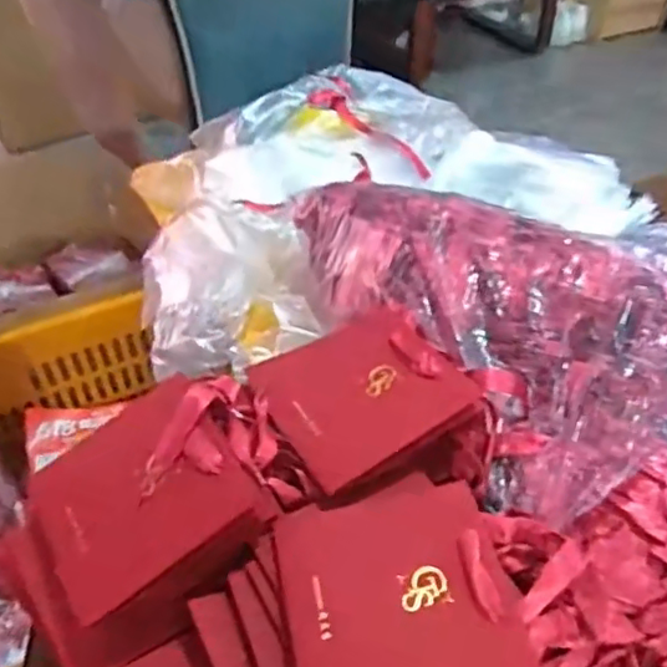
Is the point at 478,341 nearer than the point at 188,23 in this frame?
Yes

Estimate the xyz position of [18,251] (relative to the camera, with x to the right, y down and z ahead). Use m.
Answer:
(-0.750, -0.189, 1.726)

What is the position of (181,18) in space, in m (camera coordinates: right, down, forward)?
(-0.223, -0.462, 1.090)

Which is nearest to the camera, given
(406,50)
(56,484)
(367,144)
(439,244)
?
(56,484)

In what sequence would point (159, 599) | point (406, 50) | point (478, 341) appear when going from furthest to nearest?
point (406, 50)
point (478, 341)
point (159, 599)

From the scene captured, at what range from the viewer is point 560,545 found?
46.4 centimetres

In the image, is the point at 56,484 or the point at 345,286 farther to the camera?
the point at 345,286

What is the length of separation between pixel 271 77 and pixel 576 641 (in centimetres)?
102.2

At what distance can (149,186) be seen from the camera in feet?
3.519

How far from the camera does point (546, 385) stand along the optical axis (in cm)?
59.9

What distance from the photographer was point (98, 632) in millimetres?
448

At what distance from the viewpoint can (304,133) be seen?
1069mm

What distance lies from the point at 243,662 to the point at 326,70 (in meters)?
1.015

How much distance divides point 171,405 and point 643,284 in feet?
1.364

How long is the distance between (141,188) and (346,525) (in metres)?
0.759

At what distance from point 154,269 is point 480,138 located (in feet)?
1.764

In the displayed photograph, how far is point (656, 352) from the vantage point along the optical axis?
22.14 inches

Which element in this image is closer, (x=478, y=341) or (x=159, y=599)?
(x=159, y=599)

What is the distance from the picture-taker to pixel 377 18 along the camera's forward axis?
2497 mm

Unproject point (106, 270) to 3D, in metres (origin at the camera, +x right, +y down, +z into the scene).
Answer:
(-0.419, -0.113, 1.329)

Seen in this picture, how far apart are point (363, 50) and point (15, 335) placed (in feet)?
6.434

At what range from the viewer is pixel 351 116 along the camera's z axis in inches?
43.36

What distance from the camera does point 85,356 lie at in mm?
1025
